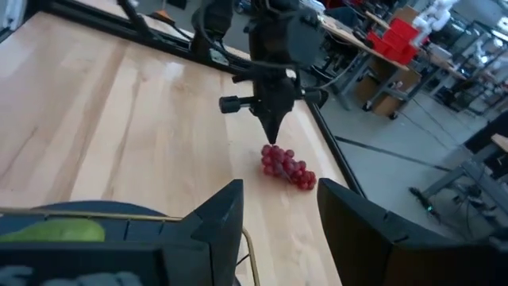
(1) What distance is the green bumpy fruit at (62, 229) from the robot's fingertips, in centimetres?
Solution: 16.1 centimetres.
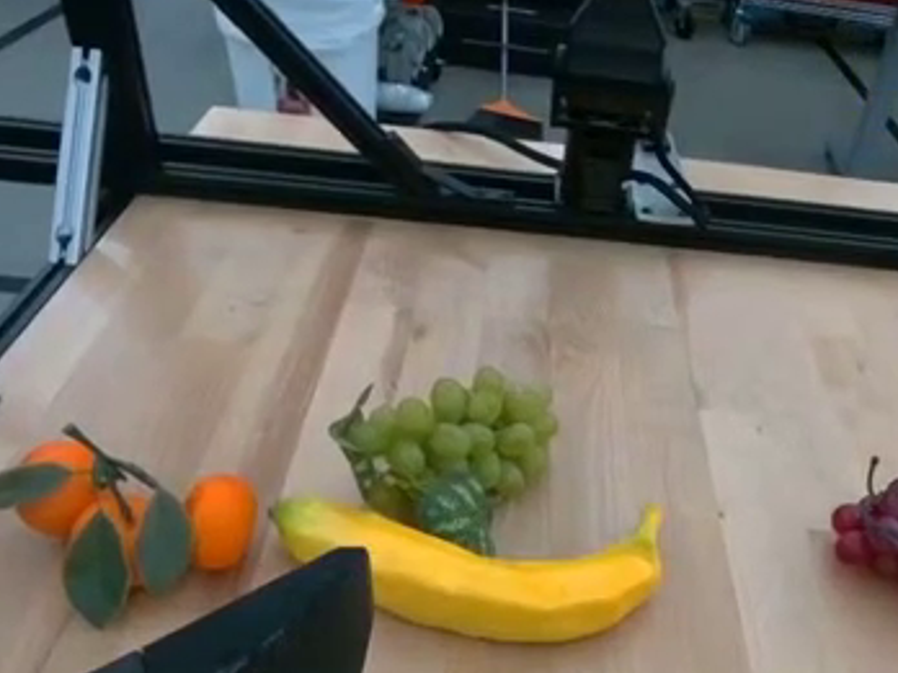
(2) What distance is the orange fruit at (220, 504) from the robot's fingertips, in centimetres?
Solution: 31.3 centimetres.
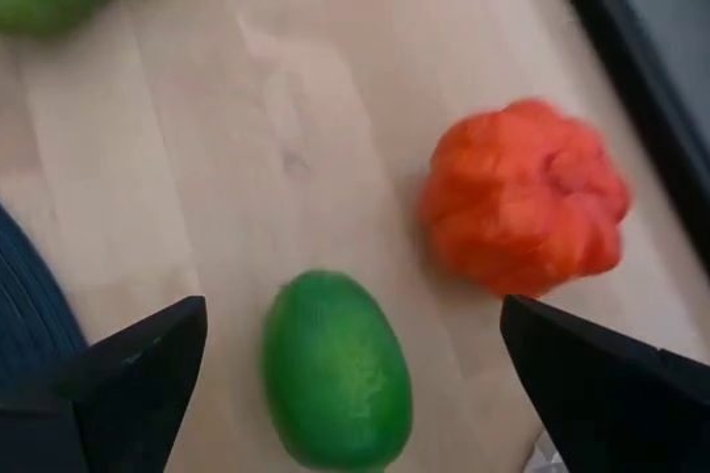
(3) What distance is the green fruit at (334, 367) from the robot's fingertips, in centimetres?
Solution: 2.1 centimetres.
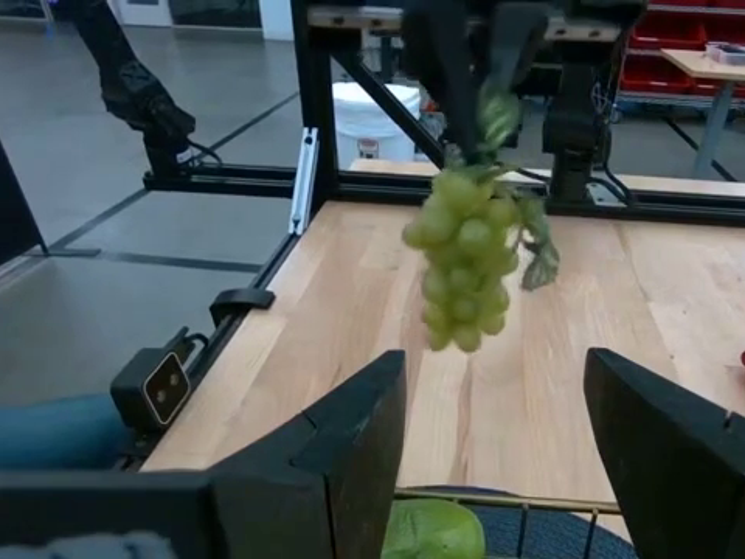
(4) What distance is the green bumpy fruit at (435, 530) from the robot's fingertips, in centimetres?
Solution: 9.6 centimetres.
